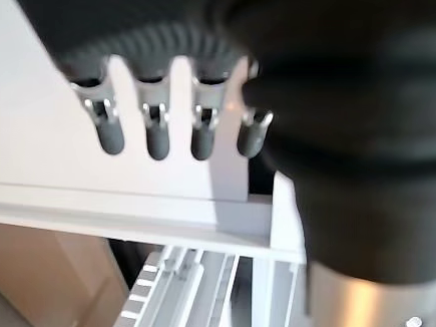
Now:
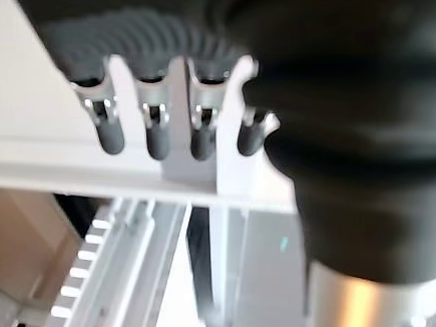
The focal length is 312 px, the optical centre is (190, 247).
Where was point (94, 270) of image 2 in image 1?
[145, 312]
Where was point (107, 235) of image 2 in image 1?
[158, 278]
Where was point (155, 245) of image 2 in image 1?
[205, 291]
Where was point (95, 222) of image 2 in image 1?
[146, 266]
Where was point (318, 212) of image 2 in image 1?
on the gripper
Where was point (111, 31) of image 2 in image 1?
on the gripper
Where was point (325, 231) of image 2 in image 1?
on the gripper
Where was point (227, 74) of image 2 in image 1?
on the gripper
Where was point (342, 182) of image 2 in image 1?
on the gripper
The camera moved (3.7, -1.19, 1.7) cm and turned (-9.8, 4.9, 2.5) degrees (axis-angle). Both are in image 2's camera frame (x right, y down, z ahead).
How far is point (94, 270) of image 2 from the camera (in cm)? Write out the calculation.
Same point in image 1: (145, 312)
Lens distortion: small
Without the rotation = (145, 312) rotated by (9.8, -4.9, -2.5) degrees = (120, 261)
Disparity in x = 120 - 94 = 26 px
Pixels from centre = 120 - 190 = -70 px
Depth = (focal length × move right - pixels from centre × move ahead) / disparity = (312 × 3.7 - (-70) × 1.7) / 26 = (1154.4 - (-119)) / 26 = 1273.4 / 26 = 49.0 cm
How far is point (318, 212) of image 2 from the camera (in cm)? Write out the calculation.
Same point in image 1: it moves with the camera, so can't triangulate
Estimated depth ≈ 6.8 cm
